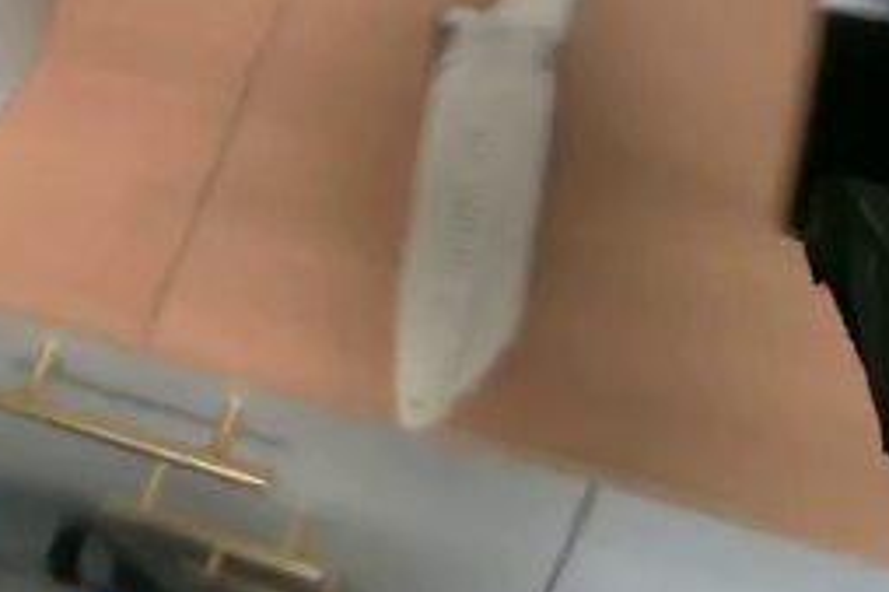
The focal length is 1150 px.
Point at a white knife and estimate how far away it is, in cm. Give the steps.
Pixel: (488, 124)
Endpoints: (431, 89), (551, 113)
Apparent size = √((551 - 431)² + (113 - 89)²) = 122 px
Physical size ≈ 4.2 cm
Depth = focal length × physical size / apparent size = 1150 × 4.2 / 122 = 39.6 cm
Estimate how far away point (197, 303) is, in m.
0.38
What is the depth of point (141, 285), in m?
0.39
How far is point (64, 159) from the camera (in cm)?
41.2
